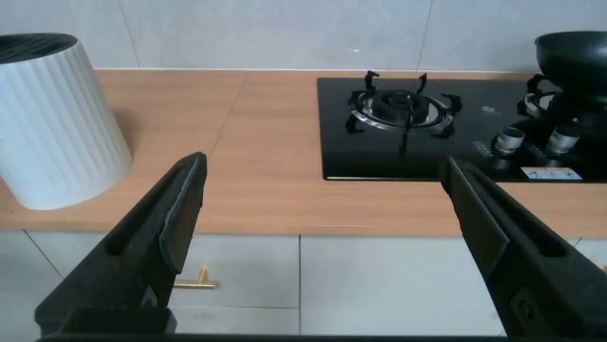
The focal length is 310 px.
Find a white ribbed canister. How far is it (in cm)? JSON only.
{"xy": [66, 160], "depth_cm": 41.1}
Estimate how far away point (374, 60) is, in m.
0.899
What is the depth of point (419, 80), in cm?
77.8
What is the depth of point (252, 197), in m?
0.448
